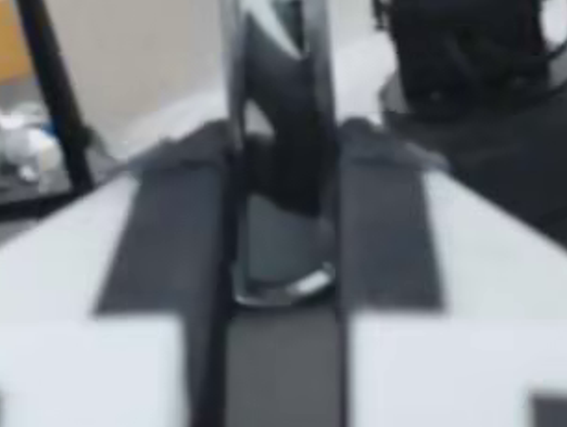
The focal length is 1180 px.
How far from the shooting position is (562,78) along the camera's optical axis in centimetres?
69.3

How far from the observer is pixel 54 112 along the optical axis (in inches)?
36.69

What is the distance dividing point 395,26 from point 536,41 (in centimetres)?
8.5

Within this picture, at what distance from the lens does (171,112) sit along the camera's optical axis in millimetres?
1011

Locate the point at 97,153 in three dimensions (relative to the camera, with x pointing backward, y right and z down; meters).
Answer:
(-0.974, -0.154, -0.050)

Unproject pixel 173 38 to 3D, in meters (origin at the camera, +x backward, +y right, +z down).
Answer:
(-0.984, -0.092, -0.147)

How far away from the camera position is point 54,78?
92.1 centimetres

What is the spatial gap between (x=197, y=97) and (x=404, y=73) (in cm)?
33.8

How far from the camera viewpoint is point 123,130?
998 mm

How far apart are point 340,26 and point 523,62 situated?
1.212 feet

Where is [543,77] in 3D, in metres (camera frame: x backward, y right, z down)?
(-0.701, 0.155, -0.081)

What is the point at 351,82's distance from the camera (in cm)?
101.8

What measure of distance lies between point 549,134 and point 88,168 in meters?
0.416

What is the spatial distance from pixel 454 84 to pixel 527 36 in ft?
0.167

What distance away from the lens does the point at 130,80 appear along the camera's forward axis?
0.984 meters

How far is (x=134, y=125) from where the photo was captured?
3.285 feet

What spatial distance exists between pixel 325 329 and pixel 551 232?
14.3 centimetres

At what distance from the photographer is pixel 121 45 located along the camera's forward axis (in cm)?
96.8
